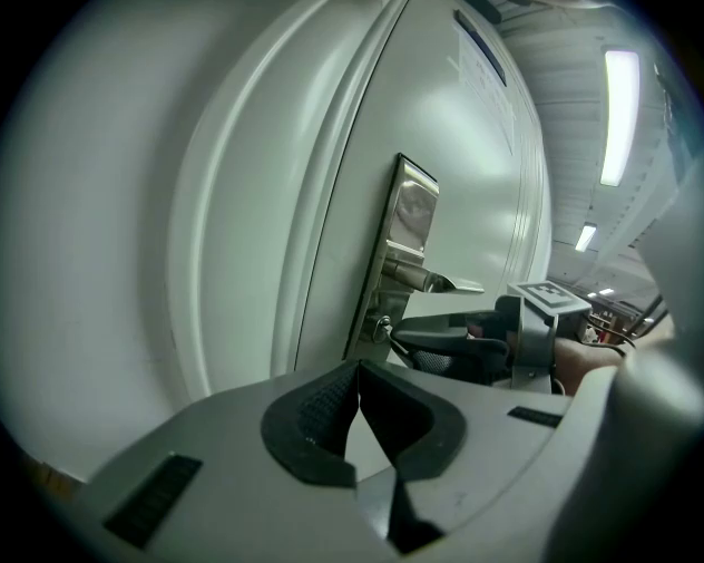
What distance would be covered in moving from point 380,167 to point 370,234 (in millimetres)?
71

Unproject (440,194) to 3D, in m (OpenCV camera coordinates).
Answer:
(0.122, -0.120, 0.200)

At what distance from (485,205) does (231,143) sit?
0.398m

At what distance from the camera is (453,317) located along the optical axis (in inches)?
5.25

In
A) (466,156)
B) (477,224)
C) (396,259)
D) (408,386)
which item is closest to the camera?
(408,386)

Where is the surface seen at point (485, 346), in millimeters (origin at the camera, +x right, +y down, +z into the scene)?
(102, 50, 105)

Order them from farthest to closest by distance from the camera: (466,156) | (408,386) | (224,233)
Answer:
(466,156)
(224,233)
(408,386)

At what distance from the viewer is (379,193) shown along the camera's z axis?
16.0cm

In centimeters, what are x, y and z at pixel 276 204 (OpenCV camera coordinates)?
(-5.5, -5.6, 11.0)

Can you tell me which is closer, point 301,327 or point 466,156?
point 301,327

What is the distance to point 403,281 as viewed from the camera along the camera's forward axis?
6.70 inches

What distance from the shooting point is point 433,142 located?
17.0cm

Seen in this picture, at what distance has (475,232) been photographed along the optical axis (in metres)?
0.269

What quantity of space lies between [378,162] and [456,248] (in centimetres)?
18.9

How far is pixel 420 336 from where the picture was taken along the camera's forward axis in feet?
0.454

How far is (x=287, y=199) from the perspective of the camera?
0.115 m

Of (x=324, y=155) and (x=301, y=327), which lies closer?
(x=324, y=155)

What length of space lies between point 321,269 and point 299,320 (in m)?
0.055

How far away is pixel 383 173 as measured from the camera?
15.5 cm

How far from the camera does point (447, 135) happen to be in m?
0.177

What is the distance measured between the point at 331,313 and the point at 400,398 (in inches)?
4.68

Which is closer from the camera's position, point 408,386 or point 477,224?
point 408,386

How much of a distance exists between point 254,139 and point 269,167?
0.85 inches
